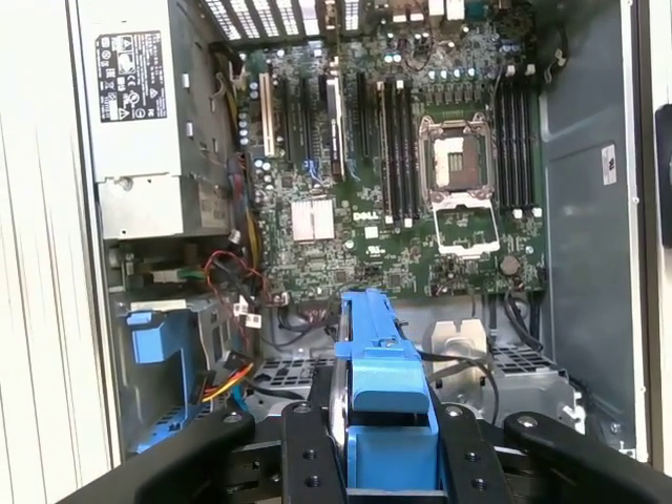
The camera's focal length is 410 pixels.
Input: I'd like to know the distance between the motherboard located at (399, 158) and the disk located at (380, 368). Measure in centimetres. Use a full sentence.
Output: The distance of the motherboard located at (399, 158) from the disk located at (380, 368) is about 36.7 centimeters.
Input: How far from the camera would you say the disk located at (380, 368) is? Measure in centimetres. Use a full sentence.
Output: The distance between the lens and the disk located at (380, 368) is 10.3 centimeters.
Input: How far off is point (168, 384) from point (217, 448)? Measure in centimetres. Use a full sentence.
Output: In the real scene, point (217, 448) and point (168, 384) are separated by 35.1 centimeters, point to point.
